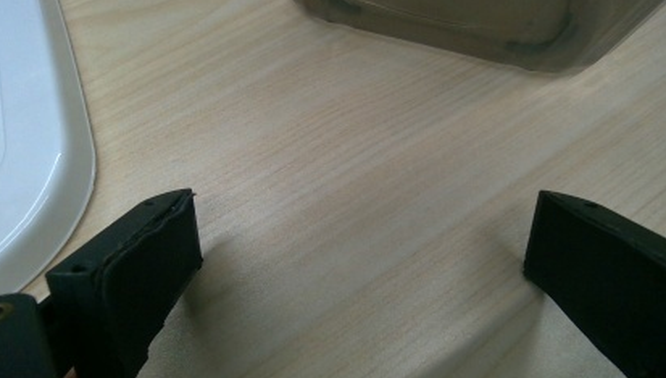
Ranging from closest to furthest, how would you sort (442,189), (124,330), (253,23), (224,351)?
(124,330)
(224,351)
(442,189)
(253,23)

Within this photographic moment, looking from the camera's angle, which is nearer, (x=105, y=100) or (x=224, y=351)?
(x=224, y=351)

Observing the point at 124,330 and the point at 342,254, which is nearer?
the point at 124,330

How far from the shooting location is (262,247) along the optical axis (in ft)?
0.340

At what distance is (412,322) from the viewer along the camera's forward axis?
9.6cm

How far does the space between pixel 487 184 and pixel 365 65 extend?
0.063 meters

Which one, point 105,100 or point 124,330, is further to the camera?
point 105,100

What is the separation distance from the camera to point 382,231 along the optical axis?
0.350ft

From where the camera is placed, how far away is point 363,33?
142 mm

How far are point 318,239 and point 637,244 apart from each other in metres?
0.073

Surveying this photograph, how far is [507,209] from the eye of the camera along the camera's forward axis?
110 millimetres

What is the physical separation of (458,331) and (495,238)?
3.1cm

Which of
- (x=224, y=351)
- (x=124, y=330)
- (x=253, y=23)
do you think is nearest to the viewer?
(x=124, y=330)

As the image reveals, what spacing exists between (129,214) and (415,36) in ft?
0.396

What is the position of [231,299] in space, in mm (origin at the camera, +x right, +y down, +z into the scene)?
(-28, 31, 98)

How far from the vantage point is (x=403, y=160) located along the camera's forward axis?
117 millimetres

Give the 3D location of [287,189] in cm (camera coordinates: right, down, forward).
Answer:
(-1.4, 0.0, 11.2)

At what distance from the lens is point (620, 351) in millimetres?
67

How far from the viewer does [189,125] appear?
0.122 m

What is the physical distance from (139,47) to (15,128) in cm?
5.3

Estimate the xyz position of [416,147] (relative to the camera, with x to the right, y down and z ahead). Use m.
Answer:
(0.028, -0.014, 0.119)

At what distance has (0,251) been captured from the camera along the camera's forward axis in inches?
3.48

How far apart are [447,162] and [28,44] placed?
15.2cm
